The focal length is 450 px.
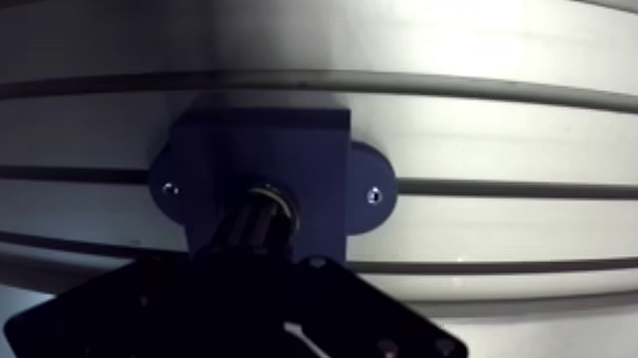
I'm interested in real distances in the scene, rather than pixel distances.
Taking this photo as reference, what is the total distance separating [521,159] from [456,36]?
6.8 centimetres

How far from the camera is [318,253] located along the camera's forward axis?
198 mm

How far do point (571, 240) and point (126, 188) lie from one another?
0.796 ft

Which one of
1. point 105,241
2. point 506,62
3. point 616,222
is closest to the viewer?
point 506,62

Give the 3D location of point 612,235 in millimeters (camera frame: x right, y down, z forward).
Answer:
(168, 33, 215)

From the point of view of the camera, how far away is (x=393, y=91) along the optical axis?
7.49 inches

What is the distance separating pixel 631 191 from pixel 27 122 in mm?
335

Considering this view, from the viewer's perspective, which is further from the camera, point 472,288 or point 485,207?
point 472,288

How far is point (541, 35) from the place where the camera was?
170 mm

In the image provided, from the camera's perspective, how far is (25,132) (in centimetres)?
21.0

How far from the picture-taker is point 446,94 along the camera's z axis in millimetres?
190

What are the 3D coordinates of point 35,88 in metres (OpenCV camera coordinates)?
(-0.152, -0.048, 0.201)

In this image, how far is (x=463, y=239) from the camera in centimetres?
22.1

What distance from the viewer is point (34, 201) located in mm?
231

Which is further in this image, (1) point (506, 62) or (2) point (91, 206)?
(2) point (91, 206)

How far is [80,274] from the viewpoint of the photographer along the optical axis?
0.256 meters

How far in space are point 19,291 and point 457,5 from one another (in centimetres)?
31.7

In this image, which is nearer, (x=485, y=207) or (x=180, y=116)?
(x=180, y=116)

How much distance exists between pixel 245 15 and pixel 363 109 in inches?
2.56

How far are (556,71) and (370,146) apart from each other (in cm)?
9.3

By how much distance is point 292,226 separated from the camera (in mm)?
185

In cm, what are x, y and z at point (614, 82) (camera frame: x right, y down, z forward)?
(13.9, -4.6, 17.5)

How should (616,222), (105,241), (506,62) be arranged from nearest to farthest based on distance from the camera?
(506,62), (616,222), (105,241)
